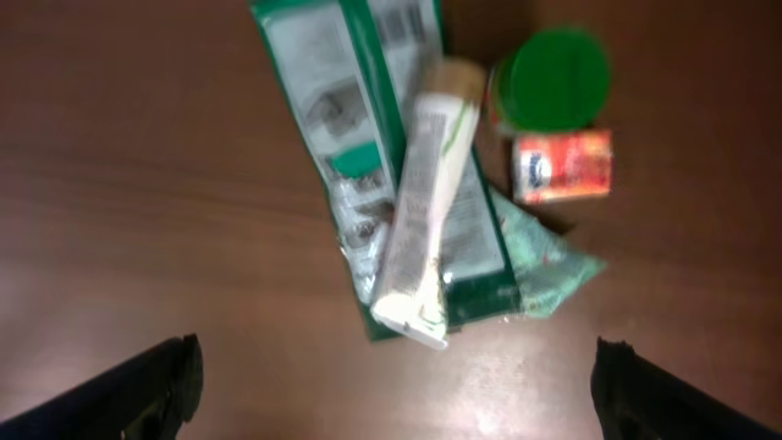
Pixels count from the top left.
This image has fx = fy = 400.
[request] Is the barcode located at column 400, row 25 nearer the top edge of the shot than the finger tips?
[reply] Yes
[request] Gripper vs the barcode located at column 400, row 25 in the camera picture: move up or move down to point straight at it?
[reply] Up
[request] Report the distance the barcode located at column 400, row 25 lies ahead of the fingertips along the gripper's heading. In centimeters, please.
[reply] About 27 centimeters
